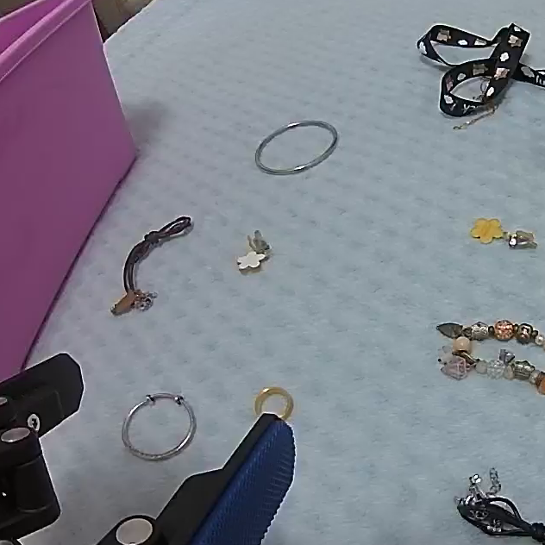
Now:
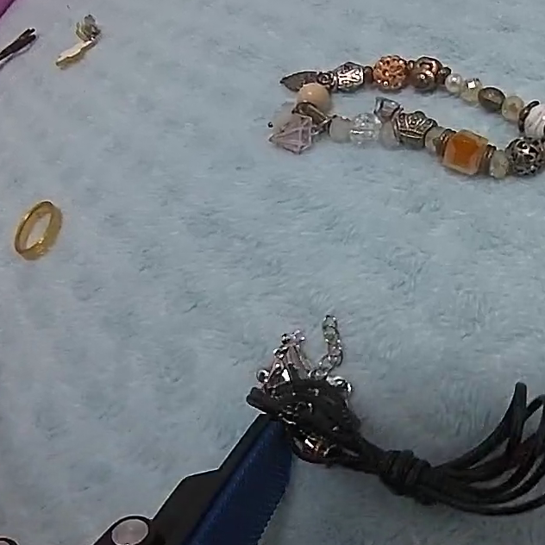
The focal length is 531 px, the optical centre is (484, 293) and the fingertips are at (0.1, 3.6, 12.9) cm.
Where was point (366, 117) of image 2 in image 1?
[495, 361]
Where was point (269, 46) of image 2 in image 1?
[418, 296]
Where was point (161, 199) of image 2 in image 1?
[375, 399]
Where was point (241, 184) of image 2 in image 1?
[428, 396]
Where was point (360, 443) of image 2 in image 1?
[519, 521]
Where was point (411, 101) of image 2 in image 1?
[516, 349]
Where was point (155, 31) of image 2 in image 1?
[320, 259]
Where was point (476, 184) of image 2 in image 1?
out of view
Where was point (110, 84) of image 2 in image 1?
[299, 301]
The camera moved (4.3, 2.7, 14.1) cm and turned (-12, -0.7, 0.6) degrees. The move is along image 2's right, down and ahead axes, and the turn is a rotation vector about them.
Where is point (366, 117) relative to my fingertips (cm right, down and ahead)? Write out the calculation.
Match in image 1: (495, 361)
Lens distortion: large, but it mostly cancels out here
Corrected for the turn = (495, 361) rotated by (12, 0.7, -0.6) degrees = (502, 249)
Shift in x = 502 − 366 = 136 px
Pixels from centre = 502 − 484 = 18 px
Depth = (focal length × move right − pixels from centre × move ahead) ÷ shift = (531 × 4.3 − 18 × 14.1) ÷ 136 = (2283.3 − 253.8) ÷ 136 = 2029.5 ÷ 136 = 14.9 cm
Right of the camera ≈ -3.5 cm
Down from the camera ≈ -5.2 cm
From the fingertips = (right, down, depth) − fingertips = (-3.5, -5.2, 14.9) − (0.1, 3.6, 12.9) = (-3.6, -8.8, 2.0) cm
Between the fingers? no
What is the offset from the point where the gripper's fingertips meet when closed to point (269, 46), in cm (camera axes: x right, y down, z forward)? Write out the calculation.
Match in image 1: (418, 296)
Lens distortion: too large to triangulate
Depth by eye ≈ 16.4 cm
Right of the camera ≈ -7.7 cm
Down from the camera ≈ -8.9 cm
From the fingertips = (right, down, depth) − fingertips = (-7.7, -8.9, 16.4) − (0.1, 3.6, 12.9) = (-7.8, -12.5, 3.5) cm
Between the fingers? no
